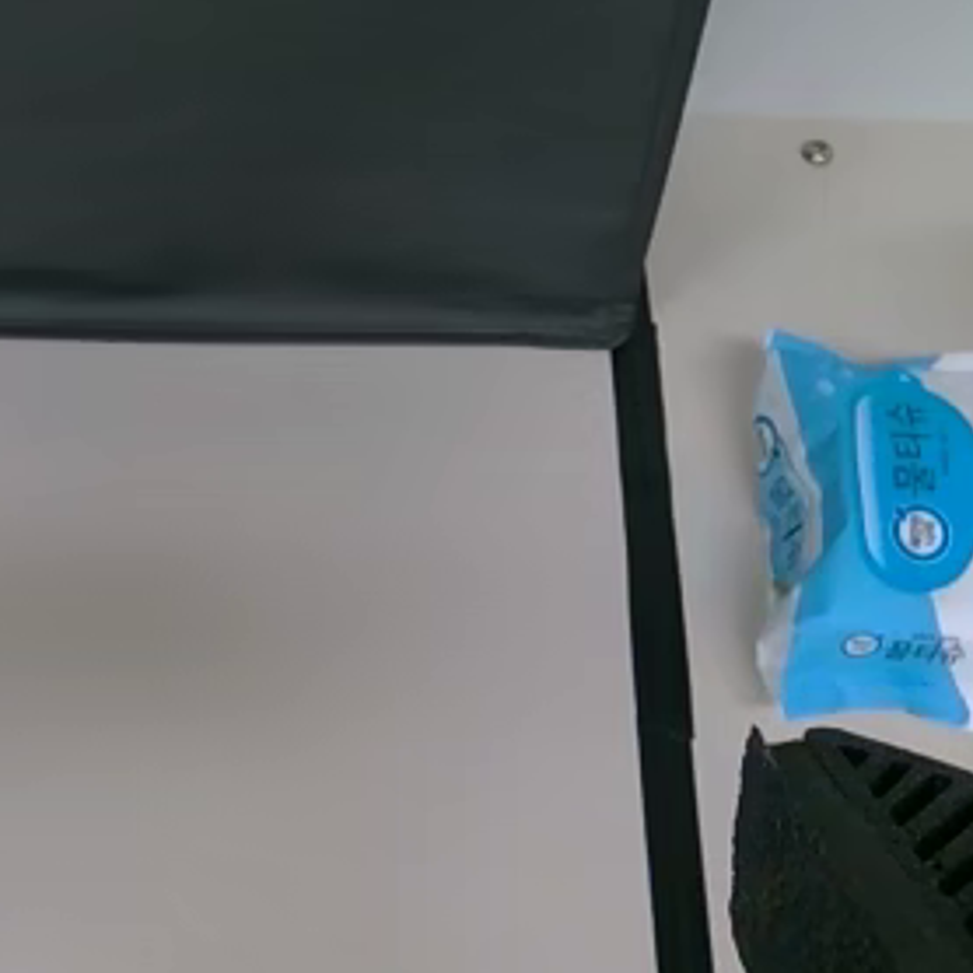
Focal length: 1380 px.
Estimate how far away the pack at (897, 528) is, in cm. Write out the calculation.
Real span: about 11.8 cm
Opposite edges: (895, 363), (900, 710)
Span in the image = sqrt((900 - 895)^2 + (710 - 363)^2) = 347 px
Distance = focal length * real span / span in the image = 1380 * 11.8 / 347 = 46.9 cm
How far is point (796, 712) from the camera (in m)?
0.459
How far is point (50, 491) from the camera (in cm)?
50.4
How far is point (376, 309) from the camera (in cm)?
52.6
